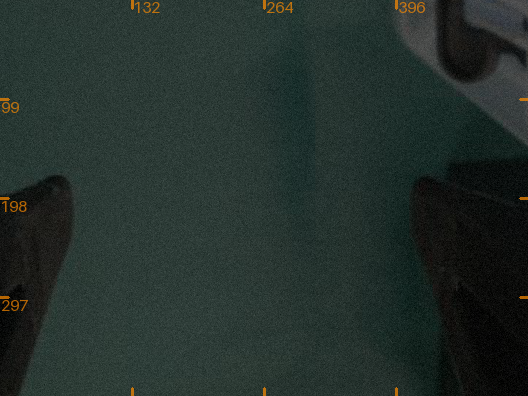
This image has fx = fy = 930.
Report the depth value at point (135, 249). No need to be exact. 0.42 metres or so.
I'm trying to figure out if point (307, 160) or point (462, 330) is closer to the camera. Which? Point (462, 330) is nearer.
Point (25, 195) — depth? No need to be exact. Looks like 0.15 metres.
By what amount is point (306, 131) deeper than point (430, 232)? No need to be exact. Something like 0.26 metres.
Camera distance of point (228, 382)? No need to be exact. 0.45 metres from the camera.
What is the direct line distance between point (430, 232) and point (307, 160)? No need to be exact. ~0.26 metres
